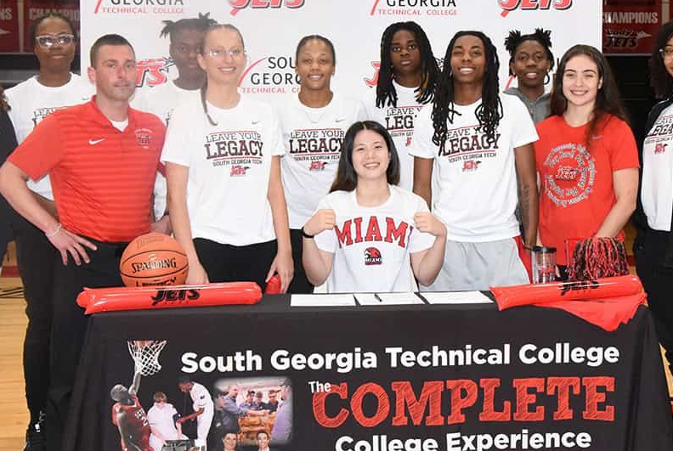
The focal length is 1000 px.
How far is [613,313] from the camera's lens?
3160 mm

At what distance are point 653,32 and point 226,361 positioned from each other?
10.2 m

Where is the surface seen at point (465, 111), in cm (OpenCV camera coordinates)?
(53, -47, 409)

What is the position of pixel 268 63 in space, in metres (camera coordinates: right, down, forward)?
(-0.39, -0.94, 5.84)

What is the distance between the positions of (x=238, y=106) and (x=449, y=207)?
94 centimetres

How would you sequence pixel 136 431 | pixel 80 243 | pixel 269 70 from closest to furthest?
1. pixel 136 431
2. pixel 80 243
3. pixel 269 70

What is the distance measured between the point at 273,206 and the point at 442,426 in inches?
47.1

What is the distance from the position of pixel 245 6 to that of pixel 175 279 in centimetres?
285

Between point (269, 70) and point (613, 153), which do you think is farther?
point (269, 70)

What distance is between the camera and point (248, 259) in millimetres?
3932

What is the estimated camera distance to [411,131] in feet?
16.2

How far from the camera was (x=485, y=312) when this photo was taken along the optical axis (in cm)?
315

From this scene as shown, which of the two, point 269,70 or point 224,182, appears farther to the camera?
point 269,70

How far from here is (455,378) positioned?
3.16 meters

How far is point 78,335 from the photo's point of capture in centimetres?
375

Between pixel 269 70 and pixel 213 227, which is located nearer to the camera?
pixel 213 227

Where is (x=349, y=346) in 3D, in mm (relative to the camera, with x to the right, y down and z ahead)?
(42, 380, 3134)

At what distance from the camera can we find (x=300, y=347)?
3.13 m

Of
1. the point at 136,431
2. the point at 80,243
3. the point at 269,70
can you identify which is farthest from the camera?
the point at 269,70

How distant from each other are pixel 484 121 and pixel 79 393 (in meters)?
1.93

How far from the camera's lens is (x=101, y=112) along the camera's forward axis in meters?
3.80

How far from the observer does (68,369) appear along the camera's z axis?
3.79 metres

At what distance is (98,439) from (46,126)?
1249 mm
